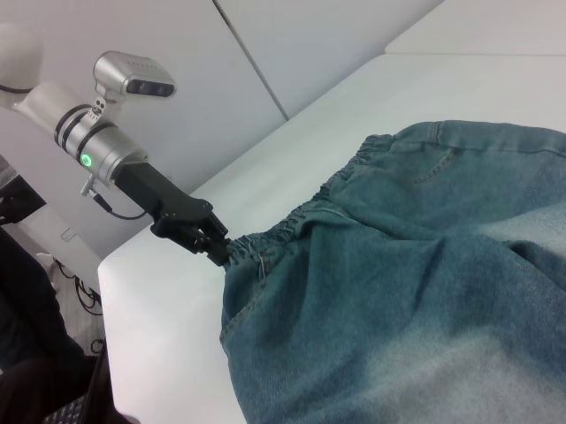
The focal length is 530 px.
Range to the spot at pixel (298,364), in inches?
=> 17.5 inches.
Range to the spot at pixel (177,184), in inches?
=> 37.1 inches.
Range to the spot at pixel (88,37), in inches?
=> 31.5 inches.
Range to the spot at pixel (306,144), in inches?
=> 32.6 inches.
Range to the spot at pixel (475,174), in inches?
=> 20.4 inches.
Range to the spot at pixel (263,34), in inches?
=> 35.4 inches.
